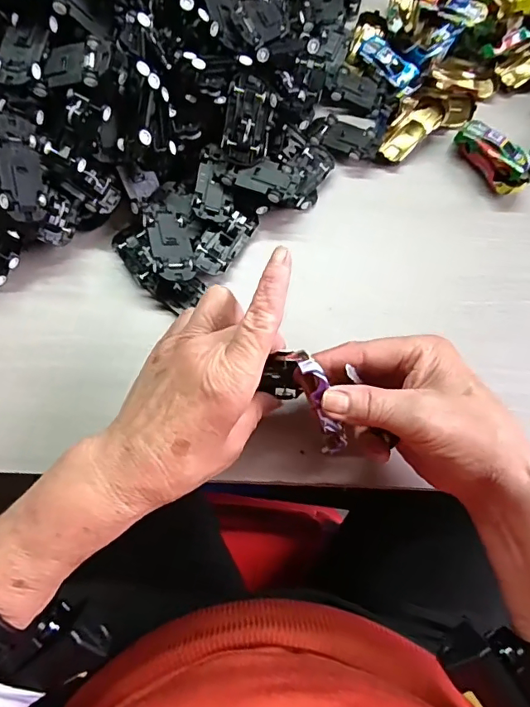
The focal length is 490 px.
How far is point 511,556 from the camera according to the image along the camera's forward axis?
272mm

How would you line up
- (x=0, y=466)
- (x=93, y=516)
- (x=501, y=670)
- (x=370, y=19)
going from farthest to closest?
(x=370, y=19)
(x=0, y=466)
(x=501, y=670)
(x=93, y=516)

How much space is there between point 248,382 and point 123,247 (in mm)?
183

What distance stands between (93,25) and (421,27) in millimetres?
297

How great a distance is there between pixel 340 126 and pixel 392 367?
0.788 feet

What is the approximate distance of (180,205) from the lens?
0.376 m

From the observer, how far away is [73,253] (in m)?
0.377

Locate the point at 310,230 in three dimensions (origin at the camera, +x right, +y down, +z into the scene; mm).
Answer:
(37, -99, 395)

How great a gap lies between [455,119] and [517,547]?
1.145ft

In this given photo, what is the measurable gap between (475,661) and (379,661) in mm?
74

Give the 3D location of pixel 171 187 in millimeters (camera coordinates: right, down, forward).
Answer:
(-73, -130, 381)

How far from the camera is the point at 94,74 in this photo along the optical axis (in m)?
0.320

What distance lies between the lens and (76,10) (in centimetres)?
32.9

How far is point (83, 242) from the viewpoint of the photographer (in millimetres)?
379

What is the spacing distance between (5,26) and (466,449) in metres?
0.403

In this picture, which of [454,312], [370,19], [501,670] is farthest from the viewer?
[370,19]

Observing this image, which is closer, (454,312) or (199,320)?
(199,320)

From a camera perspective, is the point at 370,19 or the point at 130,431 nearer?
the point at 130,431

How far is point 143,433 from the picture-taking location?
0.256m

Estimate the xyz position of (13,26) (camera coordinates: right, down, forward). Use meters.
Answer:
(-0.172, -0.223, 0.333)

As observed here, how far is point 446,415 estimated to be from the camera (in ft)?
0.835

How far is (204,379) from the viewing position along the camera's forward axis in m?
0.250
